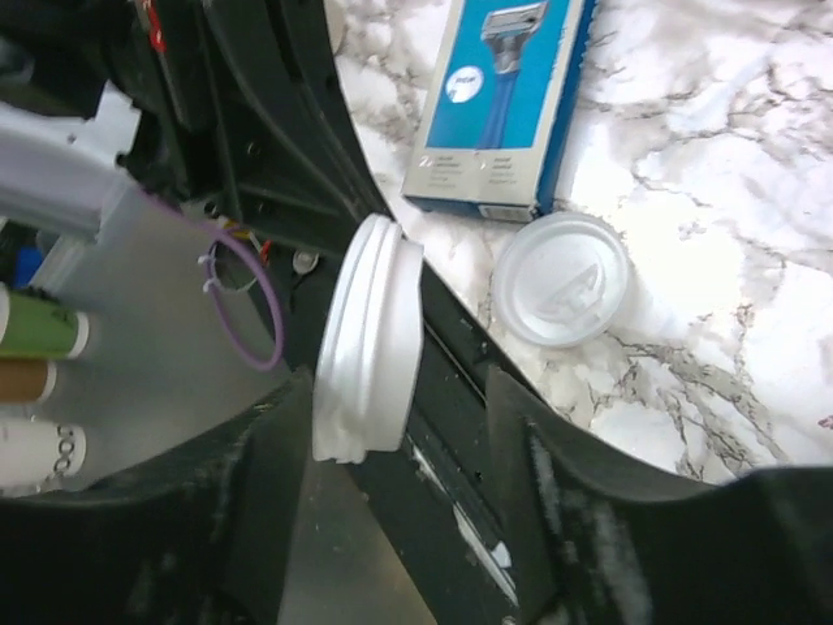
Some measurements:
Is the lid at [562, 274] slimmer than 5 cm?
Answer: Nope
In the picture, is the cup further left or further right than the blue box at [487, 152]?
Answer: Left
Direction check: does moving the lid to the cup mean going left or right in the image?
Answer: Left
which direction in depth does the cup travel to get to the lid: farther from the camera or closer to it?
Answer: Closer
